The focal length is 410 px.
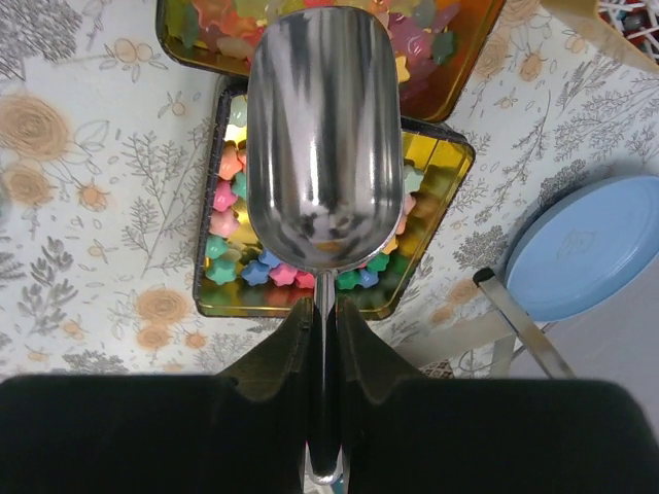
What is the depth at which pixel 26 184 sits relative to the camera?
265 mm

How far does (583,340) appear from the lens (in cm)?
52.6

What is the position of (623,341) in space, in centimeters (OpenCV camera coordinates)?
(36.0, 11.0, 49.1)

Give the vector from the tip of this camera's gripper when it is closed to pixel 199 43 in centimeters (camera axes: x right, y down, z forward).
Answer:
(-7.2, -13.6, 7.6)

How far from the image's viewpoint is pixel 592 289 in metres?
0.487

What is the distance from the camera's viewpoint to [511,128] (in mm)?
333

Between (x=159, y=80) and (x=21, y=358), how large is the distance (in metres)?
0.283

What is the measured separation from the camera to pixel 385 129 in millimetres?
121

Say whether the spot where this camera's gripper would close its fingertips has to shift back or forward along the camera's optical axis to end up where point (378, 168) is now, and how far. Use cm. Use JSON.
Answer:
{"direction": "back", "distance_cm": 3.1}

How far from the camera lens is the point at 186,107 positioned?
0.260 meters

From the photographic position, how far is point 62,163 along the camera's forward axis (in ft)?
0.859

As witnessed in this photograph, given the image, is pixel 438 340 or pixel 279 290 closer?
pixel 279 290

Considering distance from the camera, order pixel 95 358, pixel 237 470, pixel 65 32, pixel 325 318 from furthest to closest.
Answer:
pixel 95 358, pixel 65 32, pixel 325 318, pixel 237 470

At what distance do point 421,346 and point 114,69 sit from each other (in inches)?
13.17

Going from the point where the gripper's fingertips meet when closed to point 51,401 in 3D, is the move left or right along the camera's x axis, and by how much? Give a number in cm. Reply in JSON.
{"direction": "left", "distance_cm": 2.1}

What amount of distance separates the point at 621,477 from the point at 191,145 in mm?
287

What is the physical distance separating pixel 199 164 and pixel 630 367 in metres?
0.530

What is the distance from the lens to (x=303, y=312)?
0.122 m

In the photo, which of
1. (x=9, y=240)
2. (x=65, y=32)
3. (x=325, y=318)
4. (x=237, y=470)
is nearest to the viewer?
(x=237, y=470)

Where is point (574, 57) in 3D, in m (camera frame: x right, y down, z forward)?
(0.188, -0.150, 0.308)

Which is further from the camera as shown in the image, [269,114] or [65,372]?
[65,372]

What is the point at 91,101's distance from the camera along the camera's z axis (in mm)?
244

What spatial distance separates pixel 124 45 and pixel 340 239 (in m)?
0.202

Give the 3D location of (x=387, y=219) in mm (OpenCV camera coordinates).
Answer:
(17, -10, 122)

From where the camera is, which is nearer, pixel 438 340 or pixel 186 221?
pixel 186 221

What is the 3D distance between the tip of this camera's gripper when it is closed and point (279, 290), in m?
0.206
